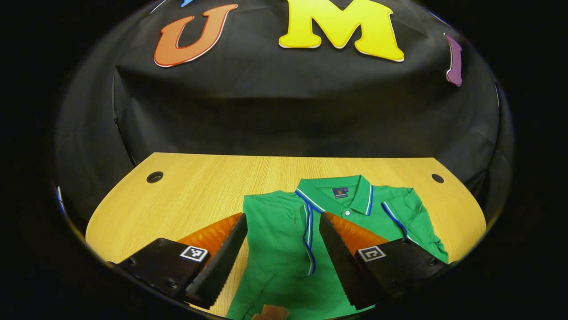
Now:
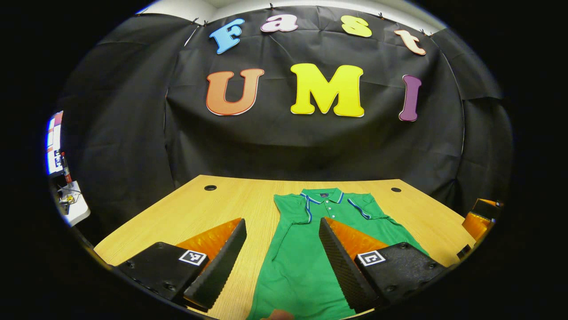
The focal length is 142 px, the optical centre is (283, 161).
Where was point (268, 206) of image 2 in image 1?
hidden
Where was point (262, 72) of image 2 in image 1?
[235, 6]
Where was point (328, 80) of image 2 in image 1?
[341, 8]
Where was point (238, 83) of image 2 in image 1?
[198, 24]
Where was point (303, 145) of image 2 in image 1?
[303, 92]
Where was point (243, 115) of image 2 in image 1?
[201, 58]
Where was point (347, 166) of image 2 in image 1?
[377, 132]
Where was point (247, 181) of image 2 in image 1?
[212, 160]
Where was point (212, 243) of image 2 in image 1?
on the gripper
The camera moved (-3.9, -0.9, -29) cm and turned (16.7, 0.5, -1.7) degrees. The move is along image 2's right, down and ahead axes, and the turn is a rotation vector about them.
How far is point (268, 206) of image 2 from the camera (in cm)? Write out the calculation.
Match in image 1: hidden, so can't triangulate
Depth ≈ 45.0 cm
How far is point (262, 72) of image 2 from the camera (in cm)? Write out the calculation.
Match in image 1: (235, 6)
Lens distortion: too large to triangulate
Depth ≈ 56.8 cm
